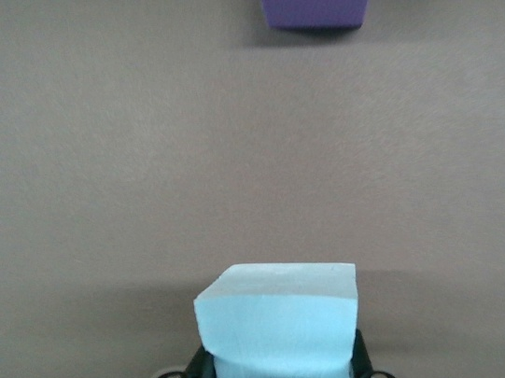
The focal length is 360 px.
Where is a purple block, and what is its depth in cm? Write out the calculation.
Position in the image: (329, 16)
Opposite edges: (265, 14), (364, 14)
Size in pixels = 364 - 265 = 99 px
Physical size ≈ 6.1 cm
Distance from the camera = focal length × physical size / size in pixels = 360 × 6.1 / 99 = 22.2 cm
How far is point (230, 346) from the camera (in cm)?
13.4
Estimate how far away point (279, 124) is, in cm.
24.2
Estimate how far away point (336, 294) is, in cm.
13.3
